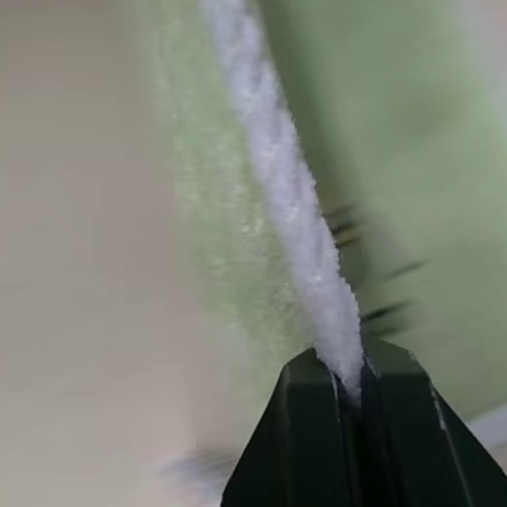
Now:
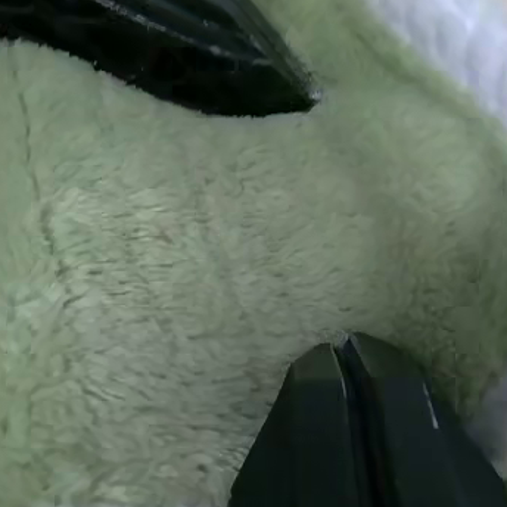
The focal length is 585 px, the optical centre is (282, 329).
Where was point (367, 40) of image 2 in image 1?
out of view
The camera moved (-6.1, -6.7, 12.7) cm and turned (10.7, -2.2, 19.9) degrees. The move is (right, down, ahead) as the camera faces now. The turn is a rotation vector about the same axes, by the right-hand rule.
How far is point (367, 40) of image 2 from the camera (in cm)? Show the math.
Same point in image 1: out of view, so can't triangulate
Depth: about 11.4 cm
